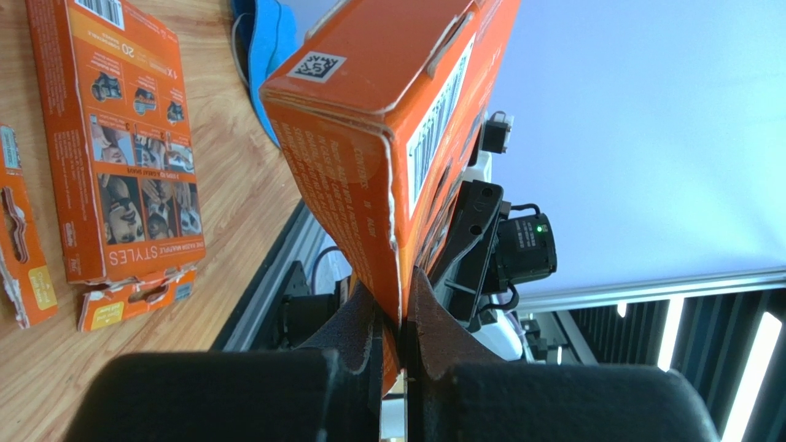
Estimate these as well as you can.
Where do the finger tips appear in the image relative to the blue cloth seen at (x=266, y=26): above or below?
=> The finger tips appear below the blue cloth seen at (x=266, y=26) in the image.
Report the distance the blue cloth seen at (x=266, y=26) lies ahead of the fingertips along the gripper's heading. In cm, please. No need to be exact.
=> It's 40 cm.
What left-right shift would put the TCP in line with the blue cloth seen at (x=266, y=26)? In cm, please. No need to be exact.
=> Close to 16 cm to the left.
